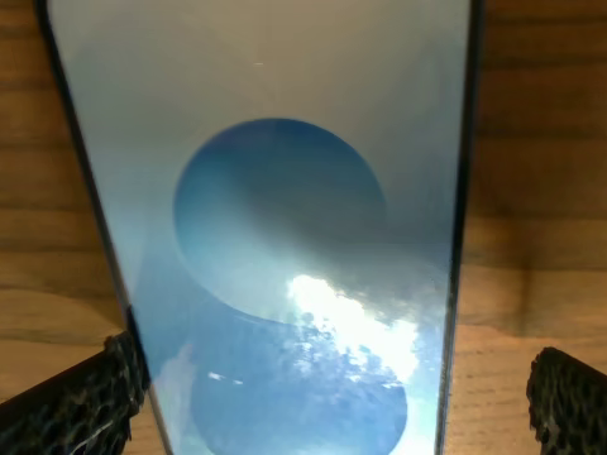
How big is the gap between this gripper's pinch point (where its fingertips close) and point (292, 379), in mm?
12

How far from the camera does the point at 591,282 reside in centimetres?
9.6

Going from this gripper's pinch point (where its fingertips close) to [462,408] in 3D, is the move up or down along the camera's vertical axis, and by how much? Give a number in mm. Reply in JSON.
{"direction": "down", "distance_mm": 18}

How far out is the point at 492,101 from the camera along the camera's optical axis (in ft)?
0.27

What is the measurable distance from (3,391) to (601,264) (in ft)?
0.52

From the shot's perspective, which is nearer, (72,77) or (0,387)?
(72,77)

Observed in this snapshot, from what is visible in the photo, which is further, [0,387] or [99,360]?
[0,387]

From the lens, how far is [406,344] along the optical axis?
3.92 inches

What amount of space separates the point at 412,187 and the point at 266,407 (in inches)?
2.63

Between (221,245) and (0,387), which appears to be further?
(0,387)

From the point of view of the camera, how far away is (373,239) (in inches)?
3.50

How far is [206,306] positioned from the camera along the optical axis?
9.5 centimetres

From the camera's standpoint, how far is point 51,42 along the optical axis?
8.1 centimetres

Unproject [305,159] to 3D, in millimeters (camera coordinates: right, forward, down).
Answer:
(1, 83, -14)

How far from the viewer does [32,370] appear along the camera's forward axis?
0.372 ft

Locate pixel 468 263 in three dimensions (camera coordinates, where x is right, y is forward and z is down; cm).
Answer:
(4.0, 9.6, 0.9)

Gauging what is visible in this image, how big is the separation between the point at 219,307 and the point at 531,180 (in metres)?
0.08

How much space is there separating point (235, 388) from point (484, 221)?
0.238 feet

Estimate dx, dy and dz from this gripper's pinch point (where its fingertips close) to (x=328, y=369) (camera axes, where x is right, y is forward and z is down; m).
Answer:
(-0.001, 0.006, 0.001)

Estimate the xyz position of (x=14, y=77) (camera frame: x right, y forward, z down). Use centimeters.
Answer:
(-5.6, 8.4, -2.9)

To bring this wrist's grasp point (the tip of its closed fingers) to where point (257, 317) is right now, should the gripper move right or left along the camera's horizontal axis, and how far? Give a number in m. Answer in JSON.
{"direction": "left", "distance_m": 0.017}

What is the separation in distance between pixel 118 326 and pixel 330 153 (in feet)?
0.23

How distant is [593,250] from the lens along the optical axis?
0.09 m

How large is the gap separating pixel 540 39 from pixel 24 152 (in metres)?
0.11

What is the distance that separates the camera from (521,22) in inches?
2.96
